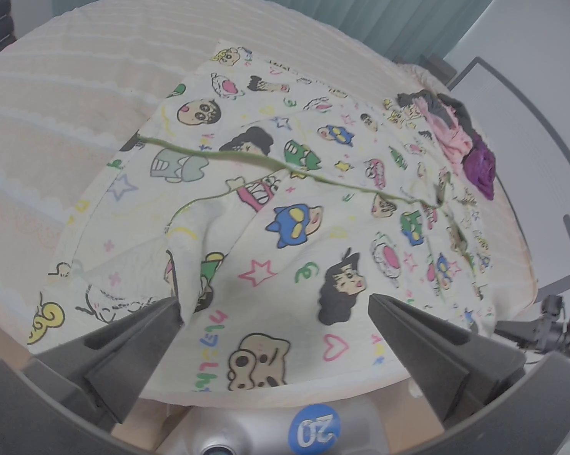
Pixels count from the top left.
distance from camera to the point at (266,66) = 25.8 centimetres.
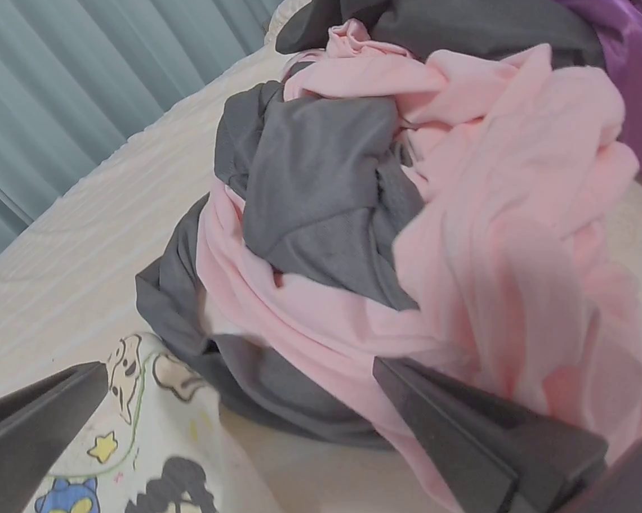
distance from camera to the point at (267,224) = 11.6 centimetres.
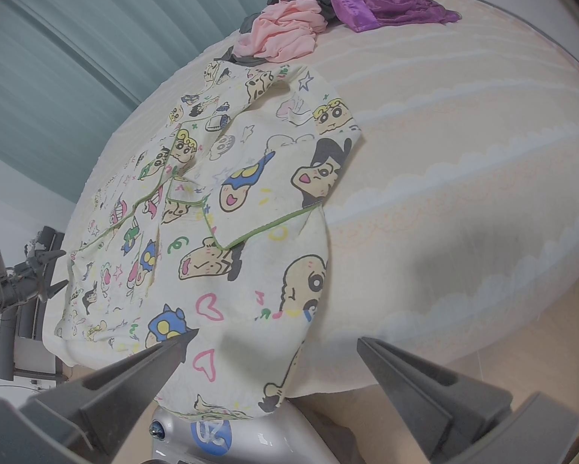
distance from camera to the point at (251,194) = 13.1 centimetres.
